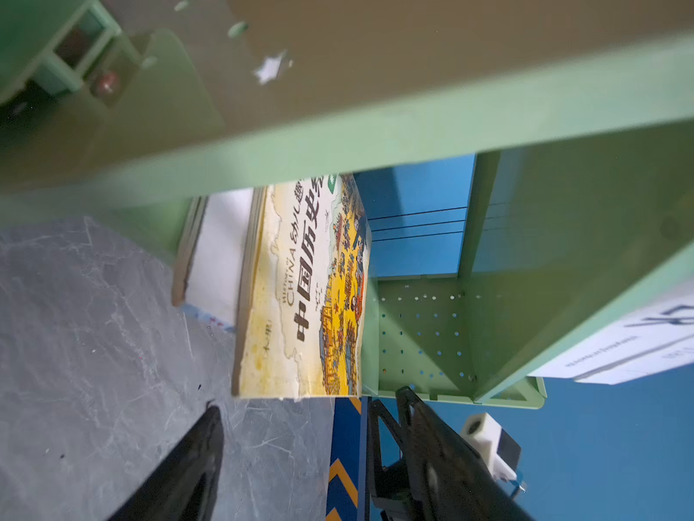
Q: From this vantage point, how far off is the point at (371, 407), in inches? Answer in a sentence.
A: I'd estimate 13.4 inches.
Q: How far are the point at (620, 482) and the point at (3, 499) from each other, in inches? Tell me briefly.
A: ~32.4 inches
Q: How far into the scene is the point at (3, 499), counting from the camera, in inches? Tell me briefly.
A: 5.3 inches from the camera.
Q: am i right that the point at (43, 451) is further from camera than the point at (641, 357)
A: No.
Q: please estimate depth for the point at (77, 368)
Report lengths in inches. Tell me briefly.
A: 6.6 inches.
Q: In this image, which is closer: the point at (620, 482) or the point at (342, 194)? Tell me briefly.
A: Should be the point at (342, 194).
